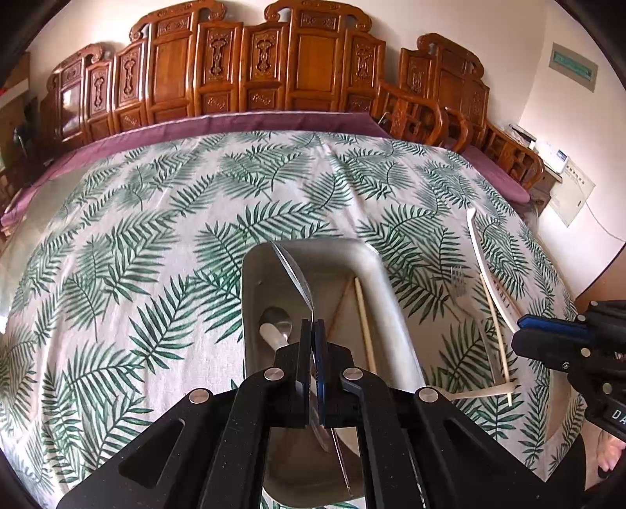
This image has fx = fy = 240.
Prompt: Estimate the depth separation of the surface at (185, 227) relative to the surface at (484, 410). Measure in inches.
Response: around 4.3 in

Prompt: Camera-to-surface at (425, 290) range, in inches?
Response: around 10.5 in

Prompt: What's the range from the camera to the surface at (477, 315), in inches?
Response: around 9.9 in

Prompt: Of the surface at (369, 250) and the surface at (282, 202), which sits deeper in the scene?
Response: the surface at (282, 202)

Prompt: Estimate how far from the lens the surface at (289, 410) is. Measure in inches.
Response: around 2.7 in

